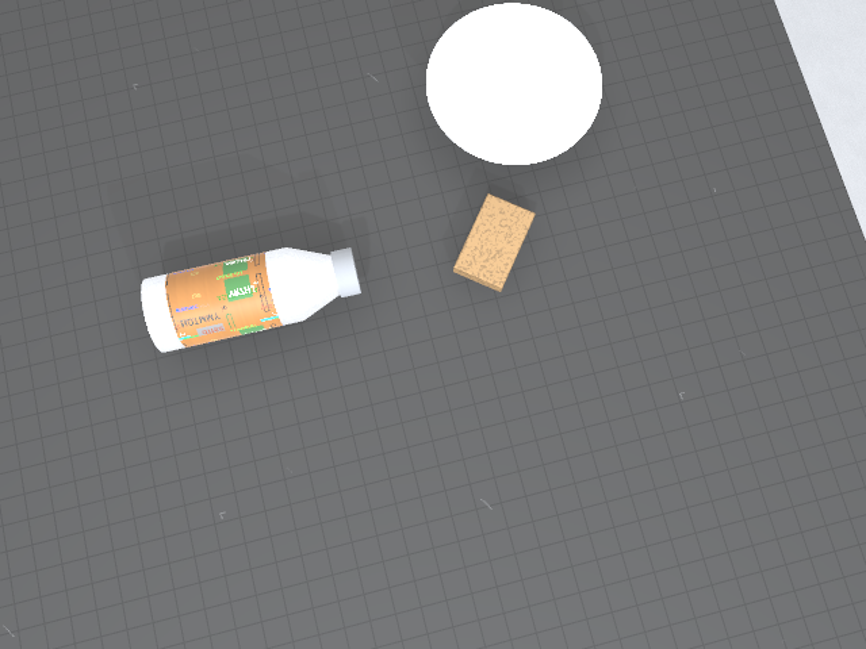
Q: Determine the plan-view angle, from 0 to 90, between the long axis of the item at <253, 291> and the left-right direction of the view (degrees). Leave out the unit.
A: 13
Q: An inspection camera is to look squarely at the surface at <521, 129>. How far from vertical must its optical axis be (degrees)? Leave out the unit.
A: 0
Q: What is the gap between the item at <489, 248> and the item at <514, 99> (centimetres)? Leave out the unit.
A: 2.5
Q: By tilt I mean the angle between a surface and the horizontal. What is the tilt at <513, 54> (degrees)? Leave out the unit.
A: 48
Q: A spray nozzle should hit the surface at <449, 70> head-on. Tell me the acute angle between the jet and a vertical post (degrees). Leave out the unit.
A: 48
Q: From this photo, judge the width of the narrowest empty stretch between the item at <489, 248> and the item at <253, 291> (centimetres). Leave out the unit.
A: 6.2
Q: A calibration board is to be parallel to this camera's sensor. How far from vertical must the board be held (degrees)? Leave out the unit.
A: 78
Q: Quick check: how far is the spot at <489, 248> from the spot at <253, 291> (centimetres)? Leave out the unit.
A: 15.4
